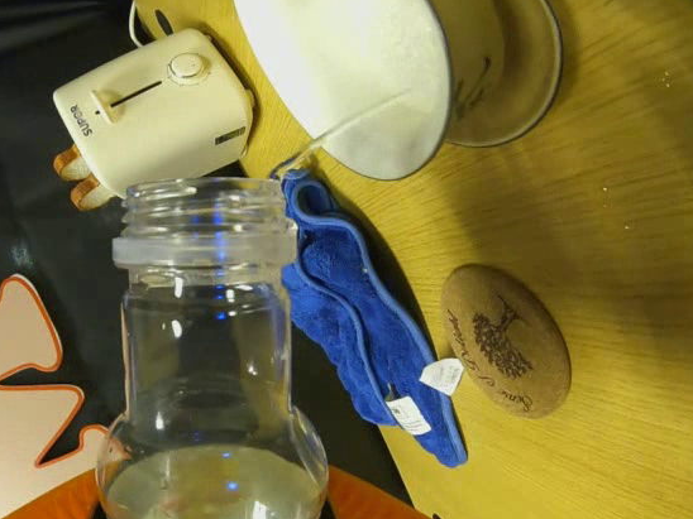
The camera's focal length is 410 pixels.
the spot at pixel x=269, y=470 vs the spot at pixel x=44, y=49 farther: The spot at pixel x=44, y=49.
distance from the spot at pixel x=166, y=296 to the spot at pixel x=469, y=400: 0.295 meters.
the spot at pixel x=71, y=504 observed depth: 0.074 meters.
